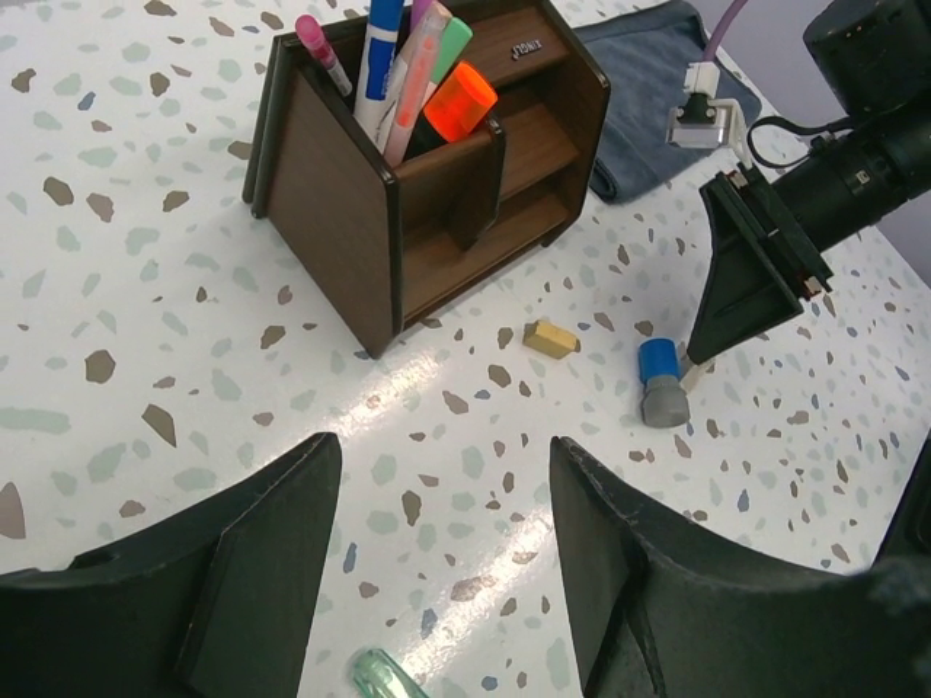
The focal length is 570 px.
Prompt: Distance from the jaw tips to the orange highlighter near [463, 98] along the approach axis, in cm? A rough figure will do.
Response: 20 centimetres

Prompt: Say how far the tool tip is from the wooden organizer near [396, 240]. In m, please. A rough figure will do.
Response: 0.16 metres

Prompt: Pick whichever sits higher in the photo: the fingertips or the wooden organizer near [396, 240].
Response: the wooden organizer near [396, 240]

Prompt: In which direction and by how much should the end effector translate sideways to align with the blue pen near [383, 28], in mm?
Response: 33 millimetres to the left

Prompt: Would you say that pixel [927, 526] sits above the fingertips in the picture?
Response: no

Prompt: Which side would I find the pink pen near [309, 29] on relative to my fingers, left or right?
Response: left

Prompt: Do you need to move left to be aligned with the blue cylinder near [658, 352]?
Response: no

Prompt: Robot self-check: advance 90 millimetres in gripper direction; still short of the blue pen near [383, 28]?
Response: yes

